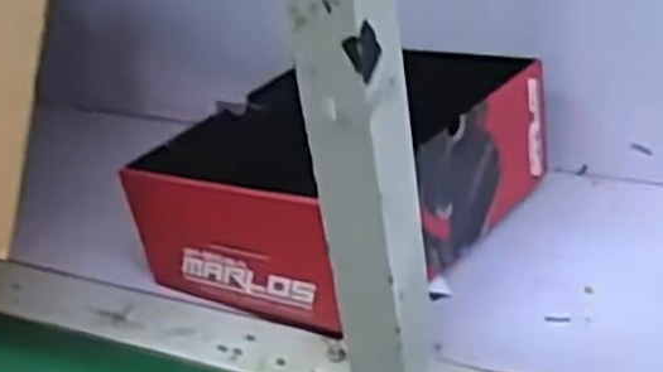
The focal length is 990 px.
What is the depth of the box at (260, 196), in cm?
68.9
